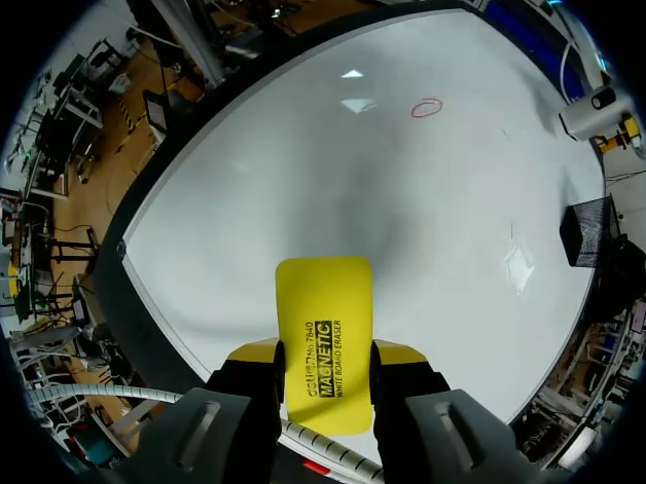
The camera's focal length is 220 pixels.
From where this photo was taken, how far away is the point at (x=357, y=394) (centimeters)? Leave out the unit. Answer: 8.4
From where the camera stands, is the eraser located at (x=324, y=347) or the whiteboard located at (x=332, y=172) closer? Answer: eraser
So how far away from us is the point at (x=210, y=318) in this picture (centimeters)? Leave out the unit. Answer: 17.6
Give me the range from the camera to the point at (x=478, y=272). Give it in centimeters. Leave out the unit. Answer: 16.7
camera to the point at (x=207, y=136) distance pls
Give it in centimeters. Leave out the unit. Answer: 18.9
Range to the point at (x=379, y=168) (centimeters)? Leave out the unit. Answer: 17.8
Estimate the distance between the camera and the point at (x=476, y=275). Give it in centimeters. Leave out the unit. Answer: 16.7
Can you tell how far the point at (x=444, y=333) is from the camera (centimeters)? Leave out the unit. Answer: 16.5
